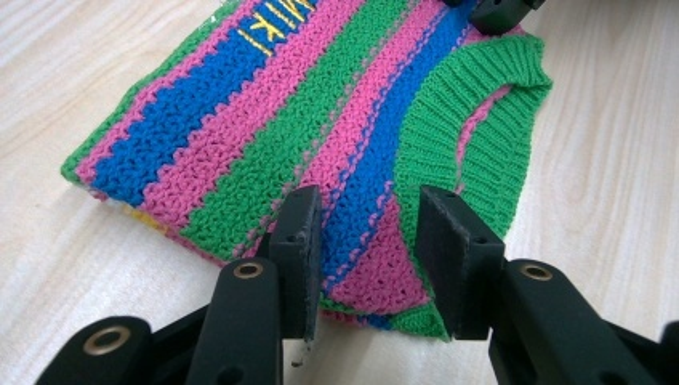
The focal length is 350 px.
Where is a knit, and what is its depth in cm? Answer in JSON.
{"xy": [354, 97], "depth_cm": 11.5}
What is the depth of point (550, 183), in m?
0.14
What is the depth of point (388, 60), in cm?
12.6
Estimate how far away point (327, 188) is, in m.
0.10
